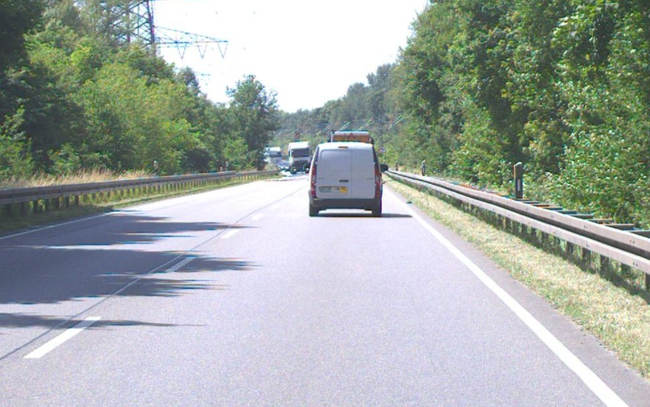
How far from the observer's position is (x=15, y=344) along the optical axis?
17.8 metres

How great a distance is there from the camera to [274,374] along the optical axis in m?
15.5

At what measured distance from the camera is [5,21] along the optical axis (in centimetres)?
4686

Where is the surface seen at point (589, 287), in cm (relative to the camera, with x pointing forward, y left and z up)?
(2366, -273, -86)

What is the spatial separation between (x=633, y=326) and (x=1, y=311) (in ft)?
19.7

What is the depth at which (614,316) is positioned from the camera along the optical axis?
19.6 m

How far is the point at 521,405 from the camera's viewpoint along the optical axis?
538 inches

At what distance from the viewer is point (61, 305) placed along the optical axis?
22.2 m

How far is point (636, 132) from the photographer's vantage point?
4612cm

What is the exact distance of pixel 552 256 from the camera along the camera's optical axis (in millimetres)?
30354

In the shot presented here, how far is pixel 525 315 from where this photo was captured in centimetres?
2097

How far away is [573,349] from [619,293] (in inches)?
213

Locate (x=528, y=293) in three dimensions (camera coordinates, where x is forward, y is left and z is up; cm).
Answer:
(2426, -215, -94)

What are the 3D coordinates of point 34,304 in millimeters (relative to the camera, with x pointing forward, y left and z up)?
(22272, 2804, -969)
